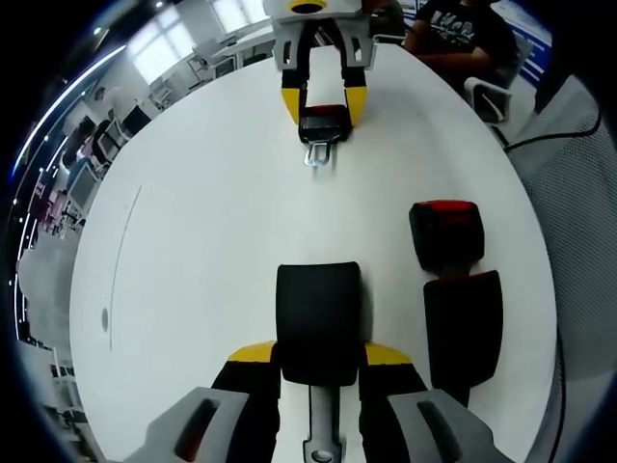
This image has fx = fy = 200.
### distance camera the spot at (338, 412)
Tell me briefly.
It's 10.5 cm away.

### Find which of the spot at (378, 153) and the spot at (398, 215) lies farther from the camera. Tell me briefly.
The spot at (378, 153) is farther.

### distance camera the spot at (153, 187)
Tell me briefly.
Roughly 22.7 cm from the viewpoint.

### Length of the straight line joining the spot at (209, 258) and the spot at (153, 187)? Tell me briefly.
roughly 19.3 cm

